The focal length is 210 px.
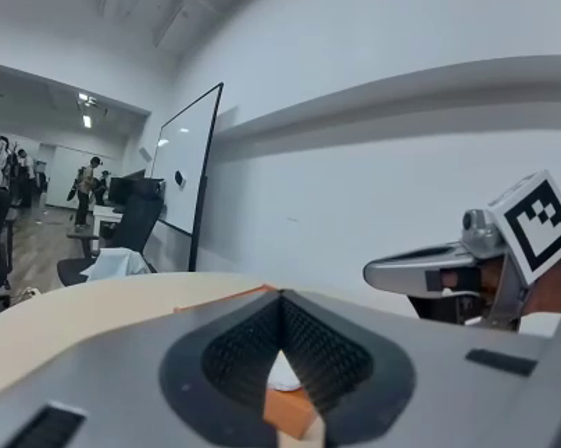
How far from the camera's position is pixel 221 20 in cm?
154.9

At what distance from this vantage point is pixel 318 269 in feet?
2.910

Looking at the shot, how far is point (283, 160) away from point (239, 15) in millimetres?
1561

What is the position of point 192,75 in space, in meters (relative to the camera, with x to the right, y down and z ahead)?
(-0.961, -1.573, 1.797)

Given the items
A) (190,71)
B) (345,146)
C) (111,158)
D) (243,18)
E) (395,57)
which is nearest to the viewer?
(395,57)

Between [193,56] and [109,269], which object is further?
[193,56]

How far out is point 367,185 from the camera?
75.7 centimetres

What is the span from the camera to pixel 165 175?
1463 mm

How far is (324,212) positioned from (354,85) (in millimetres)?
520

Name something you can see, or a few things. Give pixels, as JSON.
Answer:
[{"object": "box", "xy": [289, 408]}]

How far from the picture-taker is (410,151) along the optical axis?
0.644m

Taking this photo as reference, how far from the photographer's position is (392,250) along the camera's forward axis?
68.9 centimetres

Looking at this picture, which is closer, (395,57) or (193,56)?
(395,57)

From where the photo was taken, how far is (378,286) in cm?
18.9

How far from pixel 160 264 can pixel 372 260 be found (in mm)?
2255

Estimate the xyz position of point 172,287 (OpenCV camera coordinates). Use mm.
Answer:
(-322, 201, 592)

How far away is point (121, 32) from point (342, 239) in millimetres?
3460

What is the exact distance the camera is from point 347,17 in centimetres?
62.4
